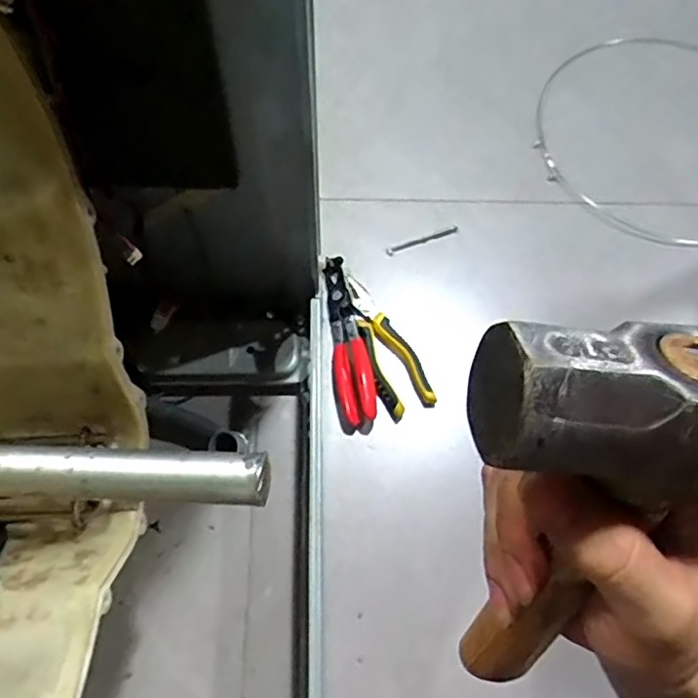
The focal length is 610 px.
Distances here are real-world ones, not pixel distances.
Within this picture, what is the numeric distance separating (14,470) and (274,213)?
44.3 cm

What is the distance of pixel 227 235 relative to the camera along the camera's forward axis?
0.611m

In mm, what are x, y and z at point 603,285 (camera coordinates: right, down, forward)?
(338, -85, 810)

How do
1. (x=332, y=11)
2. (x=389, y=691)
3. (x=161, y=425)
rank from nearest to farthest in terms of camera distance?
(x=389, y=691)
(x=161, y=425)
(x=332, y=11)

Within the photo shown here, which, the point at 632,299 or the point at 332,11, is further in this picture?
the point at 332,11

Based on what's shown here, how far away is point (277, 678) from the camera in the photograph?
0.614 metres

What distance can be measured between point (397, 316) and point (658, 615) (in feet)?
1.977

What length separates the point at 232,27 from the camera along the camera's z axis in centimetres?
40.0

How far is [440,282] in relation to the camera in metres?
0.804

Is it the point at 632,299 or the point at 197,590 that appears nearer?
the point at 197,590

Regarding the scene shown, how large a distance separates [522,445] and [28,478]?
127 millimetres

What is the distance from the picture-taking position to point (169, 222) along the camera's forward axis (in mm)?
594

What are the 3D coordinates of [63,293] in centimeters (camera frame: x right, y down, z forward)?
(-20.5, -4.0, 43.8)

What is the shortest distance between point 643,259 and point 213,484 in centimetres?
79.3

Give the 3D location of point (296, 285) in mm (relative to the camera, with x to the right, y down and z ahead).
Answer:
(-58, -71, 683)

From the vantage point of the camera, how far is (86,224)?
0.423 m

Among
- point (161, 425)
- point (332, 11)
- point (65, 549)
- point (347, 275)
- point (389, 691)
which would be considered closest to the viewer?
point (65, 549)

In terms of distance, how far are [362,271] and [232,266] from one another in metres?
0.179

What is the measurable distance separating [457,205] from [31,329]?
1.761 ft

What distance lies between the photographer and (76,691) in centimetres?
37.2

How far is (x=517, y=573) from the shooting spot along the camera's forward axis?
20.2cm

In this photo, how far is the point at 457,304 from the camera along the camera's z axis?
801mm

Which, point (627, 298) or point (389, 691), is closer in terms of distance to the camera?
point (389, 691)
